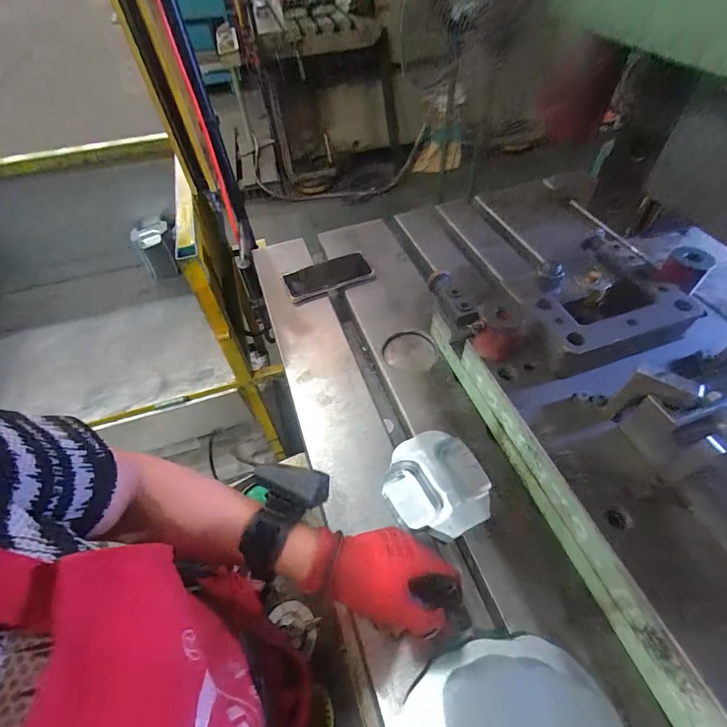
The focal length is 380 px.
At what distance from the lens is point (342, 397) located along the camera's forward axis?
0.56 meters

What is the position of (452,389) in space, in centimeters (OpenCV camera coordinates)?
(12.9, 3.7, 55.7)

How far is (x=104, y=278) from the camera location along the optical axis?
1276 mm

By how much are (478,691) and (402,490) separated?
184mm

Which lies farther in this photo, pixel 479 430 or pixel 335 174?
pixel 335 174

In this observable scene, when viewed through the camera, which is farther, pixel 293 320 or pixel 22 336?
pixel 22 336

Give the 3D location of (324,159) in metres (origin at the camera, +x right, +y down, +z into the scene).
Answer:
(-0.260, -1.341, 2.530)

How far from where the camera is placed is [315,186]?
256.2cm

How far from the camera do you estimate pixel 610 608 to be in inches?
14.83

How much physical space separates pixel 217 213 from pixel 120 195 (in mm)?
566

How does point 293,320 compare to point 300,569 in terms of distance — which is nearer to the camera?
point 300,569

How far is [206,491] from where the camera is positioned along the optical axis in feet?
1.13

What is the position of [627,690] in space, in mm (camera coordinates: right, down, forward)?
(240, 298, 350)

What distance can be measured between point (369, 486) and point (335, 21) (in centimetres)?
230.4

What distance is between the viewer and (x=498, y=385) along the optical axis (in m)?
0.47

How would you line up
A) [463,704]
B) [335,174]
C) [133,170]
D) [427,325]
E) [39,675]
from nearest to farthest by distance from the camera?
[39,675], [463,704], [427,325], [133,170], [335,174]

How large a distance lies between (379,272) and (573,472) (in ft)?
1.54

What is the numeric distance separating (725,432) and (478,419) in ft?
0.80

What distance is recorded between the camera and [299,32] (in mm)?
2074

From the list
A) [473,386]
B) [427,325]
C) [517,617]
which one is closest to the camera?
[517,617]

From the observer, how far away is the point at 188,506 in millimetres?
330

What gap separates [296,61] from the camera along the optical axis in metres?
2.02

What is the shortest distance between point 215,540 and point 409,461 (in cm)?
22.1
